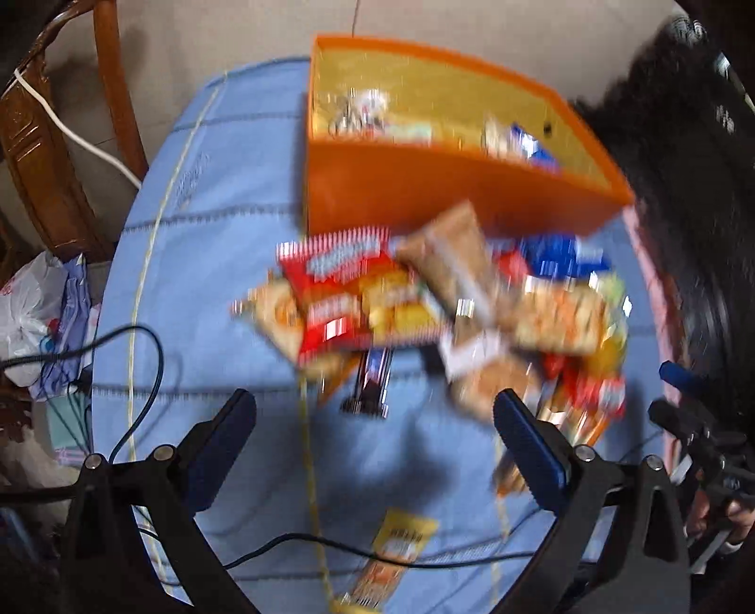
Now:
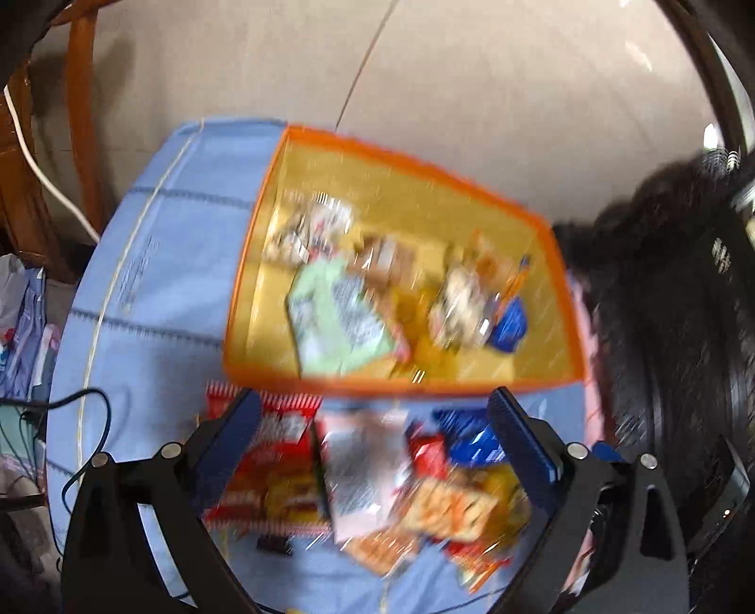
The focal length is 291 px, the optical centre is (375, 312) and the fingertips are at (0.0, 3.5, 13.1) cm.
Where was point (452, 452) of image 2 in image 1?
[534, 266]
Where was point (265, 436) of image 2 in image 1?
[345, 257]
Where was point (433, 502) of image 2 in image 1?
[539, 307]
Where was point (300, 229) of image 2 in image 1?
[349, 114]
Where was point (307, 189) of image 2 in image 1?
[341, 89]
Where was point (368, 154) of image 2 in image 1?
[388, 49]
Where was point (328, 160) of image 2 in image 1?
[355, 59]
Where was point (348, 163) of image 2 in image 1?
[372, 59]
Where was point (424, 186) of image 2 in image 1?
[442, 71]
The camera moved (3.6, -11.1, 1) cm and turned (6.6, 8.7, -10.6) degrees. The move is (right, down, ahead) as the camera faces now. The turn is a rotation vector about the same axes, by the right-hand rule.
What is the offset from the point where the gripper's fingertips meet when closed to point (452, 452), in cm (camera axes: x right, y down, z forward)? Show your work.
Same point in image 1: (534, 266)
Lens distortion: too large to triangulate
Depth by eye ~ 22.2 cm
Right of the camera ~ 6.6 cm
Down from the camera ~ 12.0 cm
From the fingertips = (right, down, depth) - fingertips = (6.6, 12.0, 22.2) - (0.0, 3.5, 13.1) = (6.6, 8.5, 9.1) cm
Between the fingers? no
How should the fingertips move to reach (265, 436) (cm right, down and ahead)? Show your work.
Same point in image 1: (345, 257)
Lens distortion: too large to triangulate
Depth by eye ~ 18.4 cm
Right of the camera ~ -7.9 cm
Down from the camera ~ 8.9 cm
From the fingertips = (right, down, depth) - fingertips = (-7.9, 8.9, 18.4) - (0.0, 3.5, 13.1) = (-7.9, 5.4, 5.3) cm
Between the fingers? no
